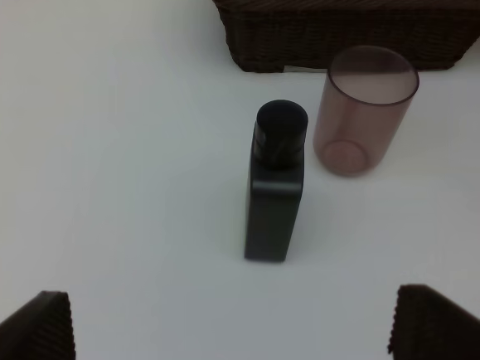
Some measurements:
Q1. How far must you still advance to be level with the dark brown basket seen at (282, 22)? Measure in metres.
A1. roughly 0.362m

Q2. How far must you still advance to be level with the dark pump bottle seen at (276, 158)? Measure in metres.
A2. roughly 0.186m

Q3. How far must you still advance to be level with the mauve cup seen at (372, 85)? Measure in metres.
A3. roughly 0.295m

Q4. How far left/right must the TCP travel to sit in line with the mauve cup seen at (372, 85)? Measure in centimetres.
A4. right: 12.0cm

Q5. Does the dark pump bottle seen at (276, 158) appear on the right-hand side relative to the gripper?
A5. yes

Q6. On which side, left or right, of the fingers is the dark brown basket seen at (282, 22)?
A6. right

